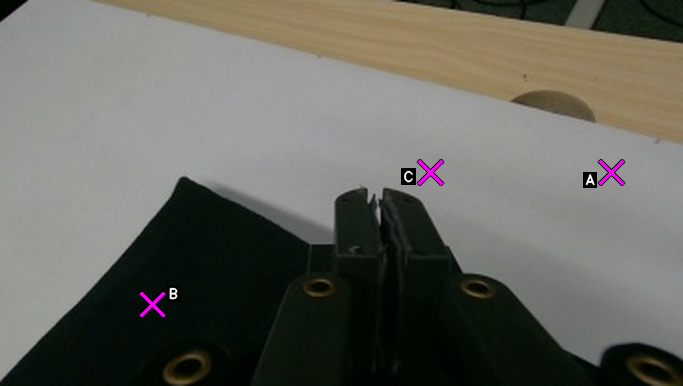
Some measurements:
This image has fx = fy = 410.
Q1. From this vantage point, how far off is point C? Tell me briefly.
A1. Roughly 20.7 cm from the viewpoint.

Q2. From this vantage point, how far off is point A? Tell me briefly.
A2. That's 18.5 cm.

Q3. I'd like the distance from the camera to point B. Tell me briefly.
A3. I'd say 18.9 cm.

